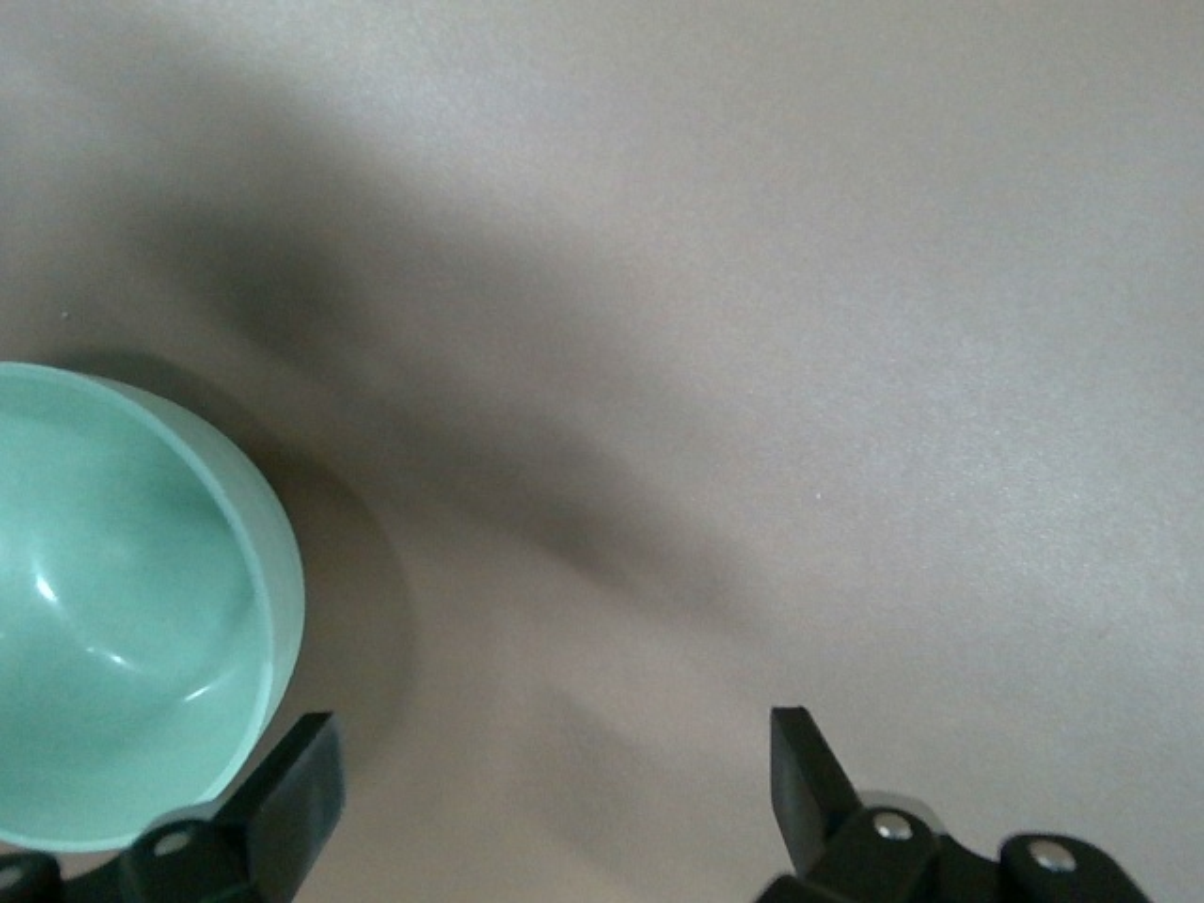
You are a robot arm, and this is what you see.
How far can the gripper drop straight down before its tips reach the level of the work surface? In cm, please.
6.6
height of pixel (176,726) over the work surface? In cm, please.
2.5
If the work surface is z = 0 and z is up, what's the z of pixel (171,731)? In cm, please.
2.7
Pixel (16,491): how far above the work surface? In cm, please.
1.7
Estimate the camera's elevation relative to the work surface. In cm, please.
21.7
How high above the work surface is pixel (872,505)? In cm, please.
0.0
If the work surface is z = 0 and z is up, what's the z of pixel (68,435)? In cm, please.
1.6
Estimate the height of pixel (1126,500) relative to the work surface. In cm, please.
0.0
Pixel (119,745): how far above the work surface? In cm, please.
3.2
